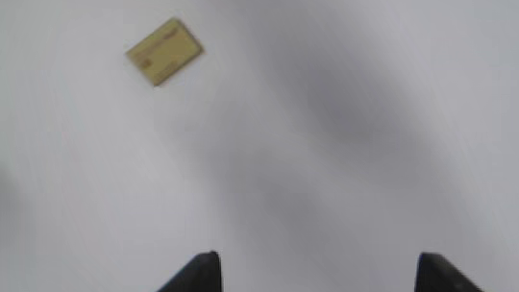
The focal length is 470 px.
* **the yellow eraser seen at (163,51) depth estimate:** 246 millimetres
